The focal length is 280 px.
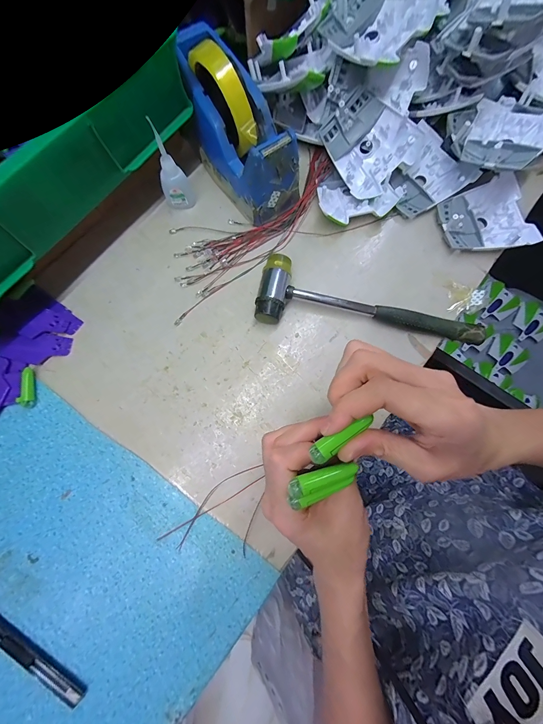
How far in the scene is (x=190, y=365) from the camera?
0.34m

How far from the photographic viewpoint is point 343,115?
1.134ft

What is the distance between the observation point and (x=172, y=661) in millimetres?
273

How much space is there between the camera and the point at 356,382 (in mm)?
169

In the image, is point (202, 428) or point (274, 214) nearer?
point (202, 428)

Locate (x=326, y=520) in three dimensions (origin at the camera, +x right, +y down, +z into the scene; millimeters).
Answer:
(38, 108, 194)

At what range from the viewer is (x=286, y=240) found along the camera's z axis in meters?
0.37

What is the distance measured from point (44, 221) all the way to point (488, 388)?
55.5 centimetres

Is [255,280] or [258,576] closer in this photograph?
[258,576]

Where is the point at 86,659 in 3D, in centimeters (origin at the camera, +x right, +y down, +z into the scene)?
(-17.6, 28.2, 27.1)

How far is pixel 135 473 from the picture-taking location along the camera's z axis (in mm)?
309

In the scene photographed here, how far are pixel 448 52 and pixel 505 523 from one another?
504 mm

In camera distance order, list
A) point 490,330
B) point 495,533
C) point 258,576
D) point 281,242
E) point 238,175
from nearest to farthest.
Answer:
point 495,533
point 258,576
point 238,175
point 281,242
point 490,330

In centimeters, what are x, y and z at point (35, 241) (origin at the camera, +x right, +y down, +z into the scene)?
(-23.2, -11.8, 28.0)

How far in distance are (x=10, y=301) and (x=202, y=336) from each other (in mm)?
224

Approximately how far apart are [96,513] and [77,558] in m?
0.04

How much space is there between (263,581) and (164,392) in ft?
0.73

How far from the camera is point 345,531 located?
197 millimetres

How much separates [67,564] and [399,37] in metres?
0.65

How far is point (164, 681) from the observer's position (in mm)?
270

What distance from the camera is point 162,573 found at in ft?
0.94

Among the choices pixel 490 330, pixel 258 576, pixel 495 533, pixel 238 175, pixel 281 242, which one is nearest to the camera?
pixel 495 533

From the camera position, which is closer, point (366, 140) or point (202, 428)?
point (202, 428)
